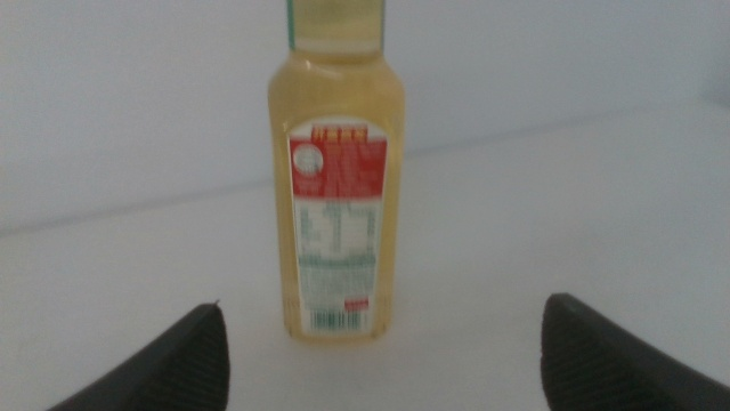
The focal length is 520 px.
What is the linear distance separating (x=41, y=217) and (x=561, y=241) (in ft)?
1.246

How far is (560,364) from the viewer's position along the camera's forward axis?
4.26 inches

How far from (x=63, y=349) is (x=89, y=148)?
0.150 metres

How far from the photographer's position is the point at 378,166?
222 millimetres

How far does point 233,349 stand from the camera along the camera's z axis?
0.286 meters

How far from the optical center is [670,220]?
41.1 centimetres

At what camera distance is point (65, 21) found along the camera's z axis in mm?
320

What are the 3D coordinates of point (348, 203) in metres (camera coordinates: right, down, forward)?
(-0.007, -0.001, 0.230)

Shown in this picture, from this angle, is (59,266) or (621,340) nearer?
(621,340)

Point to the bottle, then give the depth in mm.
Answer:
(334, 195), 228 mm

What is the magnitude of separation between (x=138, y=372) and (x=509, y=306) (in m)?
0.271

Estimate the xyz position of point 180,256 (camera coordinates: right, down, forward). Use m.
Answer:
(-0.127, 0.035, 0.359)

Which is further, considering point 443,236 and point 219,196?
point 219,196

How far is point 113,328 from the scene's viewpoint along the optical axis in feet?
0.968

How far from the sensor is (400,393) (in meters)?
0.265

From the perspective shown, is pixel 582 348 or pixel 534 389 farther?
pixel 534 389

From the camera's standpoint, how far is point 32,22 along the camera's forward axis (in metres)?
0.312

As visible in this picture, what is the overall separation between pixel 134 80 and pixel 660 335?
373 millimetres
